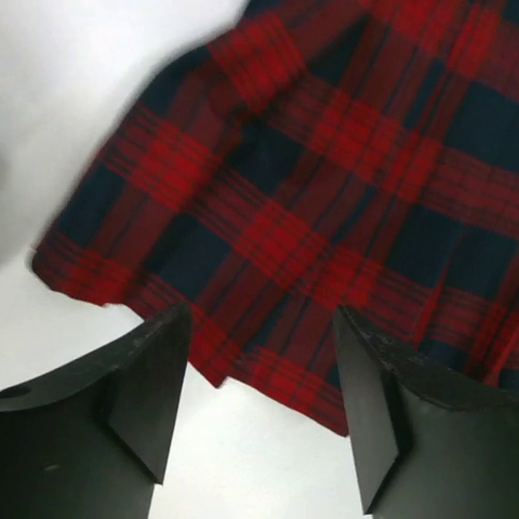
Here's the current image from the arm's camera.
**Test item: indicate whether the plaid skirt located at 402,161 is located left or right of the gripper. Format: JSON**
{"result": "right"}

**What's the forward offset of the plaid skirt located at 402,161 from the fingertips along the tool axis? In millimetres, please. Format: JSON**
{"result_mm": 134}

